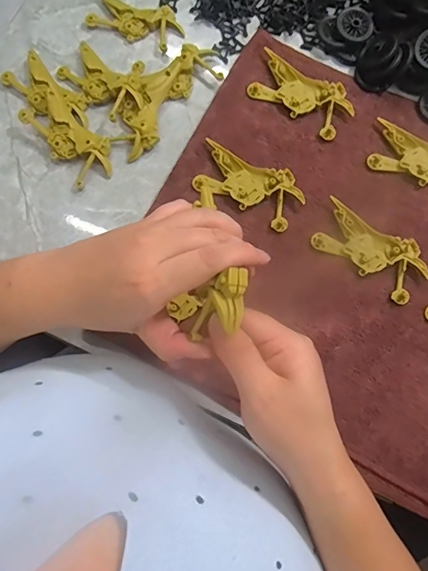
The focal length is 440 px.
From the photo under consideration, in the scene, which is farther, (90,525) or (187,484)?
(187,484)

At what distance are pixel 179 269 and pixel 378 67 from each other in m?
0.313

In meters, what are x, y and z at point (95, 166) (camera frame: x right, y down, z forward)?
(-0.115, -0.116, 0.420)

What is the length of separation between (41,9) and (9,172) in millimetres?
189

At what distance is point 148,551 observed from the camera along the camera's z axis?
8.46 inches

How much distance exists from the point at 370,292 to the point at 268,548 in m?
0.226

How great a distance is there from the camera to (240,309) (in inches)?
10.21

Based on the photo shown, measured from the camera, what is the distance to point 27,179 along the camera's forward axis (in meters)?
0.424

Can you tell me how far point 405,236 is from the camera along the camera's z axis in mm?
397

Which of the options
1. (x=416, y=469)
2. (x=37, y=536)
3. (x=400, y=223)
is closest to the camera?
(x=37, y=536)

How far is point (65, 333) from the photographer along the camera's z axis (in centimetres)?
38.9

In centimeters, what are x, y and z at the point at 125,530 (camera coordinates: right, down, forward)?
(-4.4, 12.0, 21.8)

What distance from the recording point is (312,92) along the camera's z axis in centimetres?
42.2

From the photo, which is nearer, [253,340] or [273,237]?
[253,340]

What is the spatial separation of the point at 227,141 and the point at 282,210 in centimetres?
8.8

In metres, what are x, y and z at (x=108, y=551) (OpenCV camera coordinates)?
(-0.049, 0.124, 0.207)

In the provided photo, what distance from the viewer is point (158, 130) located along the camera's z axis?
0.425 metres

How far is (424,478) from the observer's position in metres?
0.359

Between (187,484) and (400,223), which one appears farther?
(400,223)

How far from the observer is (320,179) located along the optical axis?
1.359 ft

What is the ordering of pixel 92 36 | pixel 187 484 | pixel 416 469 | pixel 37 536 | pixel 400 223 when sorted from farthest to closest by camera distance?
pixel 92 36 → pixel 400 223 → pixel 416 469 → pixel 187 484 → pixel 37 536

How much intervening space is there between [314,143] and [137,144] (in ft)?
0.565

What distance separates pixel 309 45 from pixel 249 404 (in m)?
0.382
